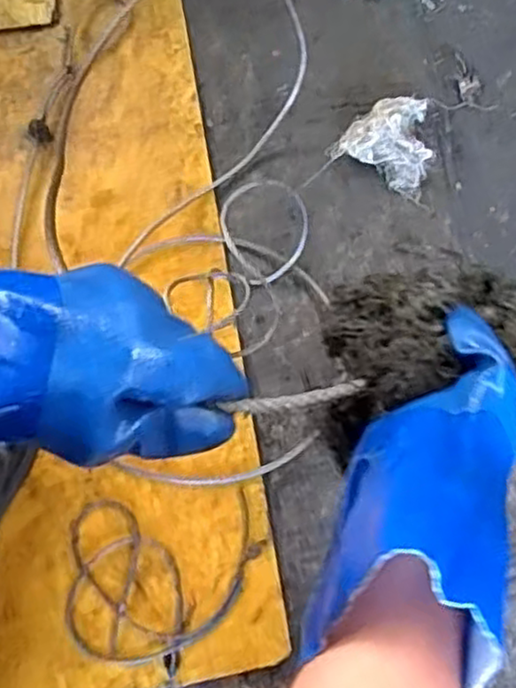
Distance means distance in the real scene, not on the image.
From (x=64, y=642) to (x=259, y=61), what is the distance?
781 mm

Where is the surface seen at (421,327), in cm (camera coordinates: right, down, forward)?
(9.5, -1.1, 40.7)

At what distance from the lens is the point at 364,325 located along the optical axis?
0.45 metres

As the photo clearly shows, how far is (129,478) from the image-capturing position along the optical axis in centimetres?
84.2

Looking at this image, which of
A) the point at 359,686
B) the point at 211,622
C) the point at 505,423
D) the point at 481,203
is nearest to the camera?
the point at 359,686

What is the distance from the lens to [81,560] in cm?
81.9

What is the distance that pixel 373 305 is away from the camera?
0.45 meters

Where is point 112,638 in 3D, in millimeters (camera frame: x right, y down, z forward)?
(-149, 302, 795)

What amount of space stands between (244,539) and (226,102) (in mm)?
585

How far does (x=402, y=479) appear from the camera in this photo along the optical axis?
0.35 m

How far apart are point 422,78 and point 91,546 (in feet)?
2.46

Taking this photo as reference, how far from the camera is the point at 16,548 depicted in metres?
0.82

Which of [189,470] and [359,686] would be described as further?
[189,470]

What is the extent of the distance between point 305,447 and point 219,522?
125 mm

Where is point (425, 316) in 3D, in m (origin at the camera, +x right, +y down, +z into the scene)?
(0.098, -0.017, 0.411)

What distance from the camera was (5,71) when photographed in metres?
1.01

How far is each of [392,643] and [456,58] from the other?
90.2cm

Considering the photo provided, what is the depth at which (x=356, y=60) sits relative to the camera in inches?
39.11

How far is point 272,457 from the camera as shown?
84.7 cm

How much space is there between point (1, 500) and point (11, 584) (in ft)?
0.30

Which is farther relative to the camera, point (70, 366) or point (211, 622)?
point (211, 622)

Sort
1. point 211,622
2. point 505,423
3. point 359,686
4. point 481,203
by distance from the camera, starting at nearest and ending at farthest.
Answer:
point 359,686, point 505,423, point 211,622, point 481,203

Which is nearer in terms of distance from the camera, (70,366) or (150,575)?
(70,366)
